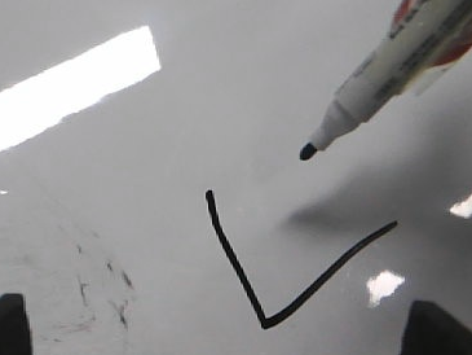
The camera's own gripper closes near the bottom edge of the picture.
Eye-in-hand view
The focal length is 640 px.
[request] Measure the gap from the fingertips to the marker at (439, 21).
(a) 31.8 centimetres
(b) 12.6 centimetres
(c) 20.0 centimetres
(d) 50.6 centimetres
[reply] (b)
